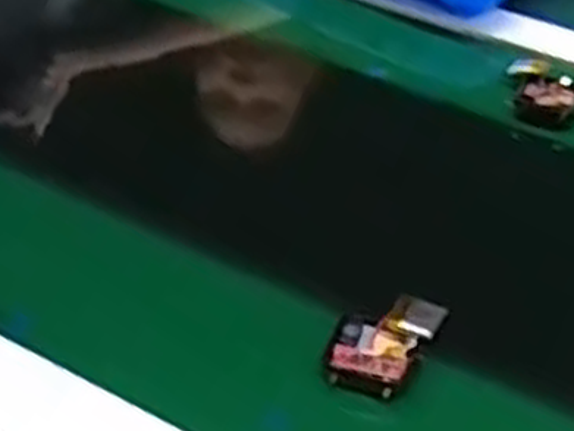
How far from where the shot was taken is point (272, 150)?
142.6cm

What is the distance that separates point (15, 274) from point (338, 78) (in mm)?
764

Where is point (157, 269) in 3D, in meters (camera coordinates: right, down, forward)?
(-0.081, 0.034, 0.718)

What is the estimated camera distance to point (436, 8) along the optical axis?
0.75m

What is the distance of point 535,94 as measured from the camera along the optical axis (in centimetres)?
65.8

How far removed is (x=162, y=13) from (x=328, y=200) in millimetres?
438

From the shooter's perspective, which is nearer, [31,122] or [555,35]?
[555,35]

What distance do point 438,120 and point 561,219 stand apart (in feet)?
0.63

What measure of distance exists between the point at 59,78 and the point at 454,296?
581 millimetres

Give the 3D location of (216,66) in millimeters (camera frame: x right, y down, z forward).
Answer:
(-89, -190, 1434)

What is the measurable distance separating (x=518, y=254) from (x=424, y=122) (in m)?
0.20

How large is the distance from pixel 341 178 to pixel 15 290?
802 mm

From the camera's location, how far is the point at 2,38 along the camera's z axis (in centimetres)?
111.0

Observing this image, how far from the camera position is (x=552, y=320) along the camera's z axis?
1396 millimetres

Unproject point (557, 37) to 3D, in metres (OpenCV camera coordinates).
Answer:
(0.178, -0.118, 0.738)

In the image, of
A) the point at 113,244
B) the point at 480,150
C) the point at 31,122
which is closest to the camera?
the point at 113,244

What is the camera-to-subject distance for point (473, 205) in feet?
4.52

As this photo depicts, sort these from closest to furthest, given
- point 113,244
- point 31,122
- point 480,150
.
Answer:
point 113,244 → point 31,122 → point 480,150

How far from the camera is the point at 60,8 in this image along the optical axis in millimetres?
1082

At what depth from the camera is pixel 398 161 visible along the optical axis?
4.535 ft

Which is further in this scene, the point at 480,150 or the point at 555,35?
the point at 480,150

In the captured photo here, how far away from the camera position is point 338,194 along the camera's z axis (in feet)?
4.70

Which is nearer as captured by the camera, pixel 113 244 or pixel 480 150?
pixel 113 244
